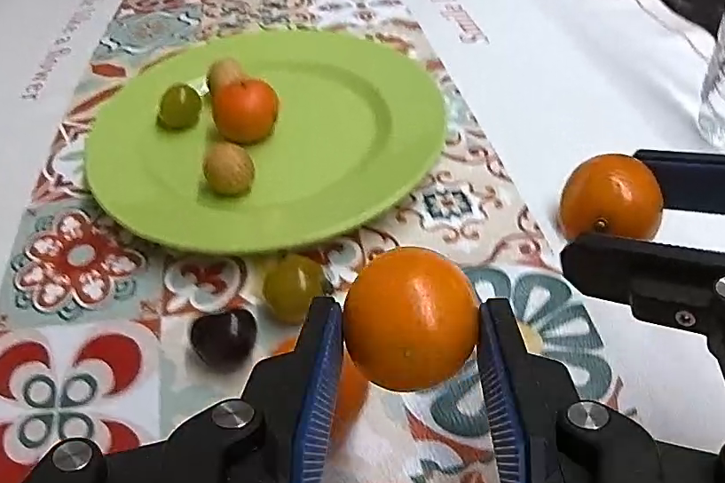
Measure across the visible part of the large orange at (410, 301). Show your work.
Physical size ≈ 3.3 cm
Edges: (410, 247), (410, 391)
Apparent size = 391 − 247 = 144 px
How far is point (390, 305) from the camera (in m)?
0.113
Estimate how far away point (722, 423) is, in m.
0.189
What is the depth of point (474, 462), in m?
0.183
